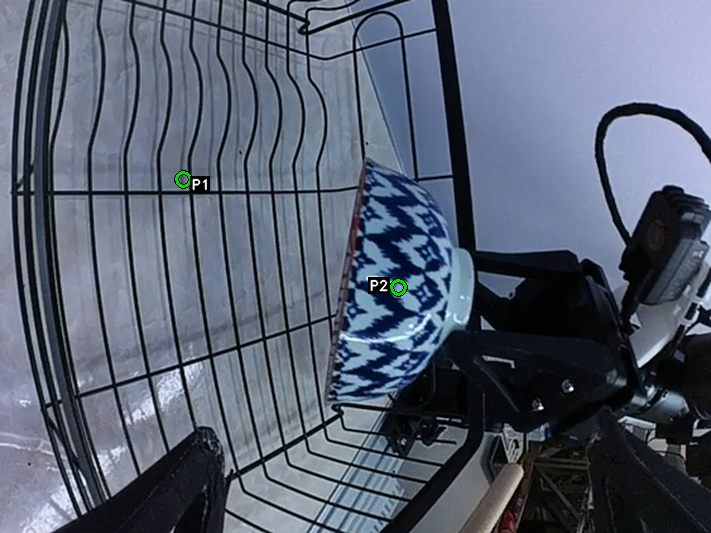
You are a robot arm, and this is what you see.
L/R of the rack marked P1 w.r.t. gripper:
left
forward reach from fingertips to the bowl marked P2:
0.071 metres
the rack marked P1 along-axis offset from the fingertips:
0.226 metres
